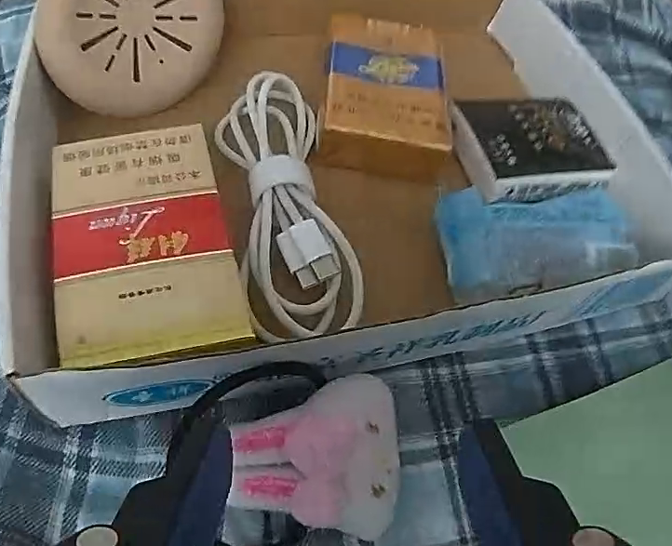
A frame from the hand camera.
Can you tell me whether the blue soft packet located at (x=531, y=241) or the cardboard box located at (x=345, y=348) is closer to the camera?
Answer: the cardboard box
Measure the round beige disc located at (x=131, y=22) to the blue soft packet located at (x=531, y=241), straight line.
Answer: ~17.3 cm
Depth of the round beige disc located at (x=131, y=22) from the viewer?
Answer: ~20.3 cm
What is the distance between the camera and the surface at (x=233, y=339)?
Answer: ~15.2 cm
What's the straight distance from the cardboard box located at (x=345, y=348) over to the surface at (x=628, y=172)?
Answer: ~15.6 cm
